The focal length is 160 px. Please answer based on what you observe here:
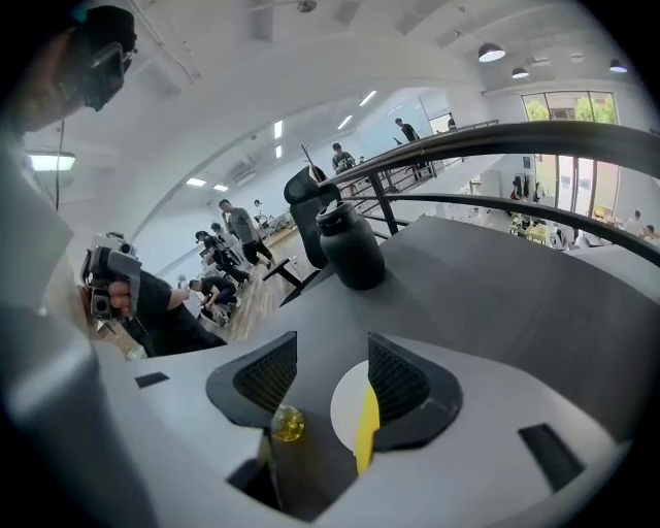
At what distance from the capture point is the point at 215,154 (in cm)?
142.7

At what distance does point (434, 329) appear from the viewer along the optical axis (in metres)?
0.222

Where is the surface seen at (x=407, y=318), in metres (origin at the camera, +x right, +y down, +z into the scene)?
(0.142, 0.111, 0.265)

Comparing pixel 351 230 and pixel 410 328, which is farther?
pixel 351 230

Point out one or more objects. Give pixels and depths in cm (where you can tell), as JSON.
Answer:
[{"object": "dark bottle", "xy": [351, 248], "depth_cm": 32.2}, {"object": "plate", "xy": [345, 407]}, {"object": "cob", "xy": [366, 423]}]

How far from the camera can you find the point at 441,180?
6.885ft

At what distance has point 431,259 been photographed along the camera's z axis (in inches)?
13.53

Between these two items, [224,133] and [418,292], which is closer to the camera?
[418,292]

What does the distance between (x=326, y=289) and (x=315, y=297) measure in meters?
0.041

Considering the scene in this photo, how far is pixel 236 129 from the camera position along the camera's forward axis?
4.499 feet

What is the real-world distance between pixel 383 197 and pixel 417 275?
62.7 centimetres

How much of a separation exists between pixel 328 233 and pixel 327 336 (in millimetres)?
225

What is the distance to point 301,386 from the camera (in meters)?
0.246

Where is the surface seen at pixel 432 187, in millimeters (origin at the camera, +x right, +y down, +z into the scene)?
(1614, -1150, 2119)

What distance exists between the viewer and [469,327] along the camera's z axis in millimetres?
190

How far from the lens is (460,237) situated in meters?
0.341

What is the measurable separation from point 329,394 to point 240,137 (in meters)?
2.363

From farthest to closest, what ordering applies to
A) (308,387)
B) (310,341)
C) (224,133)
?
(224,133) → (310,341) → (308,387)
